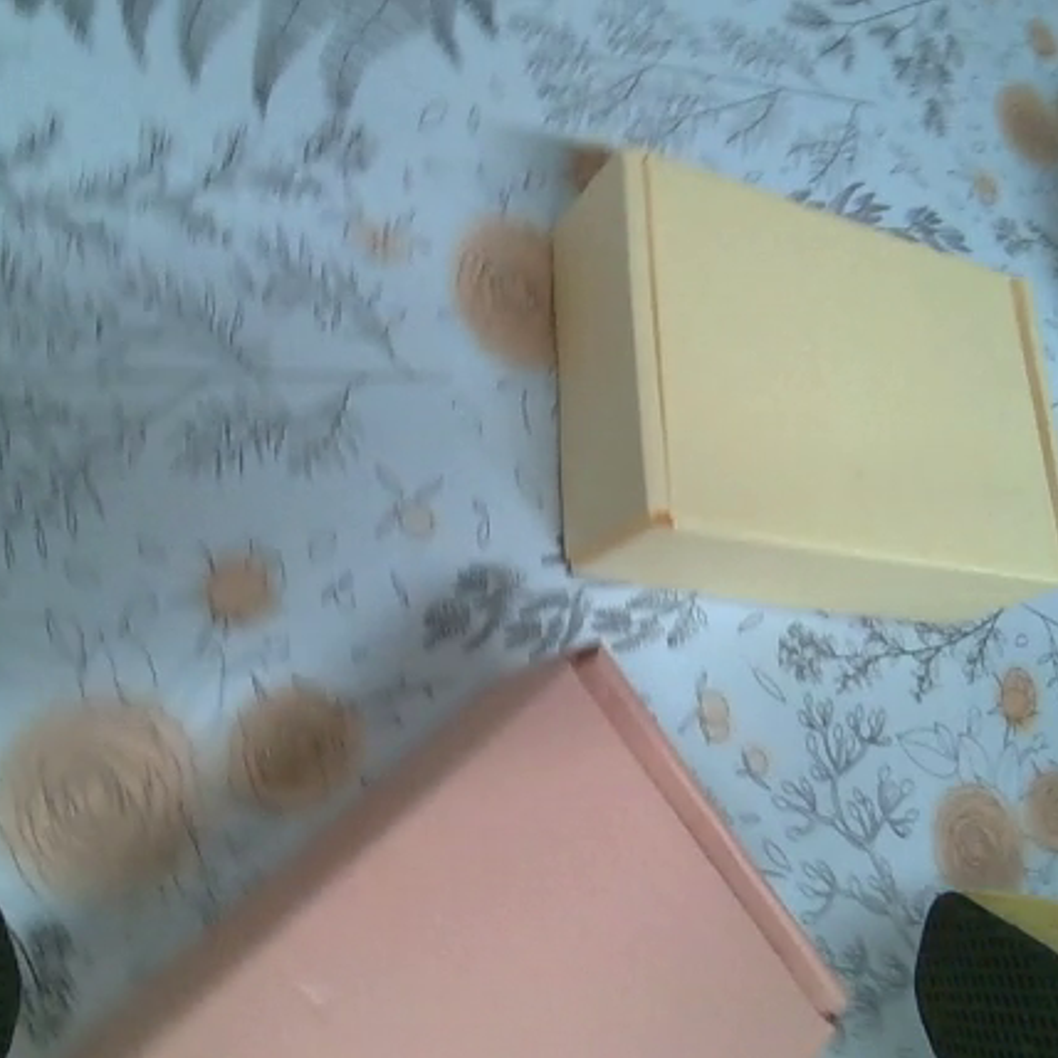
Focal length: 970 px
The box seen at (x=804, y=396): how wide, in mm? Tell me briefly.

Edge to edge, the box seen at (x=804, y=396) spans 109 millimeters.

